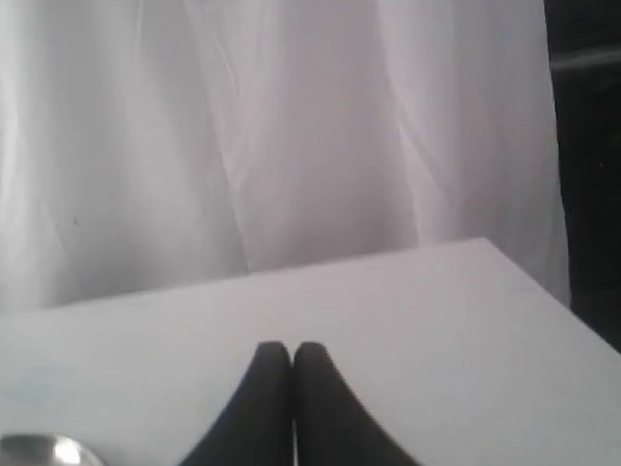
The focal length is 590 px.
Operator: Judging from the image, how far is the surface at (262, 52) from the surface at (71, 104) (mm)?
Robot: 245 mm.
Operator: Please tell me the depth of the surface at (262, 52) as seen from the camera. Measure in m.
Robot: 0.727 m.
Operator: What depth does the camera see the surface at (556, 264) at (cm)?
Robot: 85.1 cm.
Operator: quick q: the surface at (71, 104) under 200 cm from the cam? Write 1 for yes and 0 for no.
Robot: 1
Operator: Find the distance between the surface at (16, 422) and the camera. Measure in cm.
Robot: 51.6 cm.
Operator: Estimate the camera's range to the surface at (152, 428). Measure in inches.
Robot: 19.1 in.
